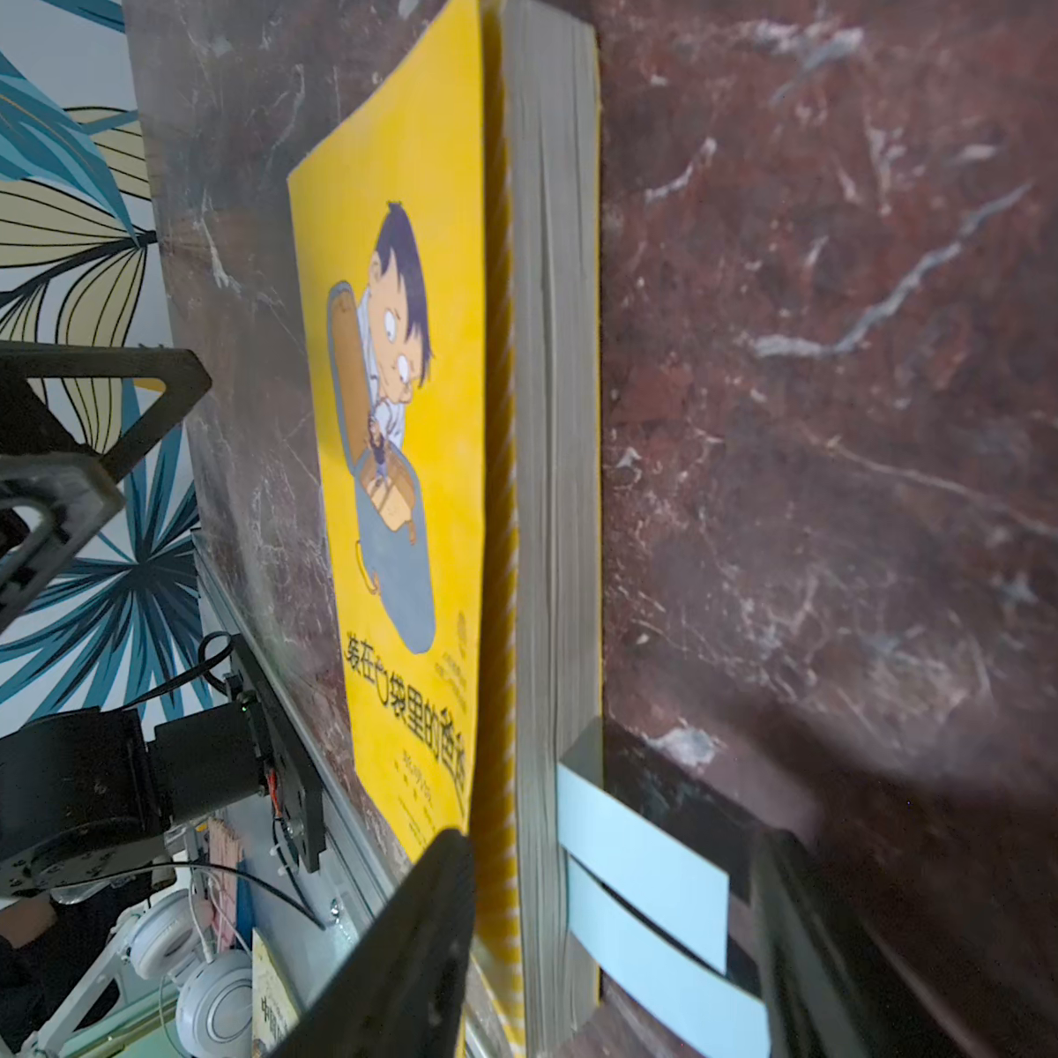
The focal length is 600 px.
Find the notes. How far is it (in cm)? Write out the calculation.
Location: (644, 862)
Edges: (557, 799), (727, 927)
Span in the image = sqrt((727 - 557)^2 + (927 - 799)^2) = 213 px
True span ≈ 4.2 cm
Depth = focal length * true span / span in the image = 600 * 4.2 / 213 = 11.8 cm
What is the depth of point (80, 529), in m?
0.148
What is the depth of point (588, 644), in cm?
13.0
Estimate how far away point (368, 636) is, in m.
0.204
